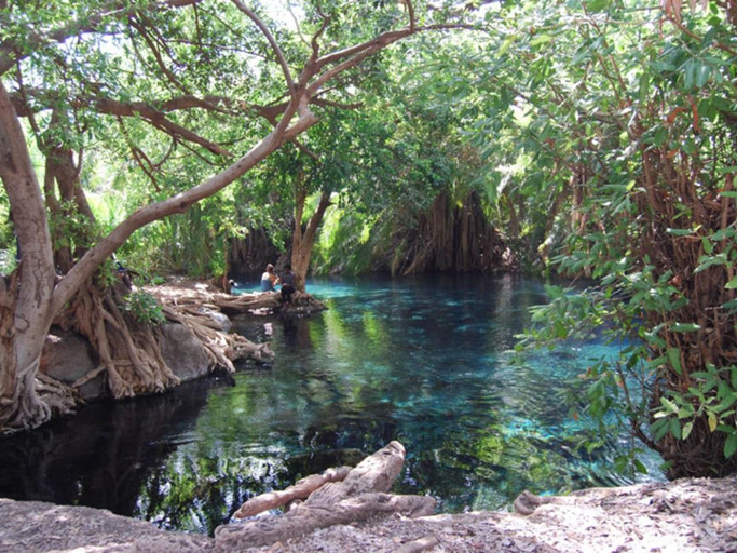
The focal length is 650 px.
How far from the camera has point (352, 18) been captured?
952 cm

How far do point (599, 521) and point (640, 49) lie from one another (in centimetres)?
284

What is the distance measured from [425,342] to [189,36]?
7173 millimetres

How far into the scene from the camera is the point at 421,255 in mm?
26600

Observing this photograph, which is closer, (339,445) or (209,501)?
(209,501)

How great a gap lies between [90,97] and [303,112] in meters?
2.69

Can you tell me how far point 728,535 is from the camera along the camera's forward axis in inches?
122

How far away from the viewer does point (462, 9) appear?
8.67 metres

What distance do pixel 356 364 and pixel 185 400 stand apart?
314cm

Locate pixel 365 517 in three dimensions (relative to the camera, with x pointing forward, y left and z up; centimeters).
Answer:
(381, 2, -142)

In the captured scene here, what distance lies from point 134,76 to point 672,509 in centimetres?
955

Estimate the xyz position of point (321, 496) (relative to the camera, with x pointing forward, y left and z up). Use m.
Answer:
(4.28, 0.31, -1.45)

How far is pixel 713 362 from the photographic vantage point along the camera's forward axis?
4.00 m

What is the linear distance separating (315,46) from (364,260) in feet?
62.9

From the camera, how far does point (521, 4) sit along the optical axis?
6.13 m

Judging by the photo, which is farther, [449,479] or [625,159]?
[449,479]

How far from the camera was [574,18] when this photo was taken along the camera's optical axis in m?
3.74

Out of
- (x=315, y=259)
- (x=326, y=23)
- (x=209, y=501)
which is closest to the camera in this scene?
(x=209, y=501)

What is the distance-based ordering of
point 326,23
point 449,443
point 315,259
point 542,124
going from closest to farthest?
1. point 542,124
2. point 449,443
3. point 326,23
4. point 315,259

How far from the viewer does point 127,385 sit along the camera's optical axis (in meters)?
9.66

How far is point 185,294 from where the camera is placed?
1622 centimetres

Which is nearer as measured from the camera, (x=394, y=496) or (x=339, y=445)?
(x=394, y=496)

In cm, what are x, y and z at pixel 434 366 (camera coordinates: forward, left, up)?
(1114, -114, -155)
